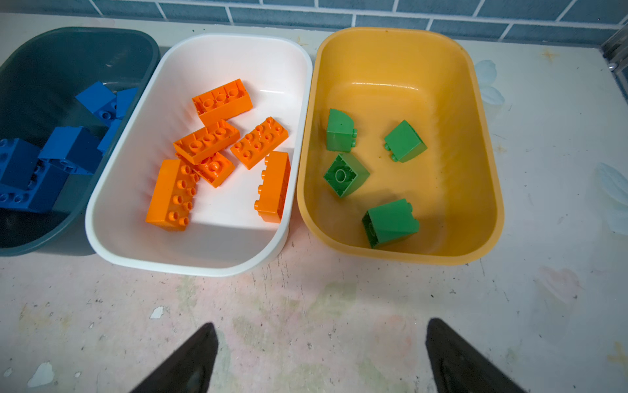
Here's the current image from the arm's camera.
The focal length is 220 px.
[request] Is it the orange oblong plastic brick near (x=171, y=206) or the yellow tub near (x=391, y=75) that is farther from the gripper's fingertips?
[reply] the yellow tub
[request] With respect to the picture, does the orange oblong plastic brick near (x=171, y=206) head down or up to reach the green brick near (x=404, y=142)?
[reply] up
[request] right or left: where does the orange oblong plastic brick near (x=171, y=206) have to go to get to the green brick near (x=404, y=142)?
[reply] right
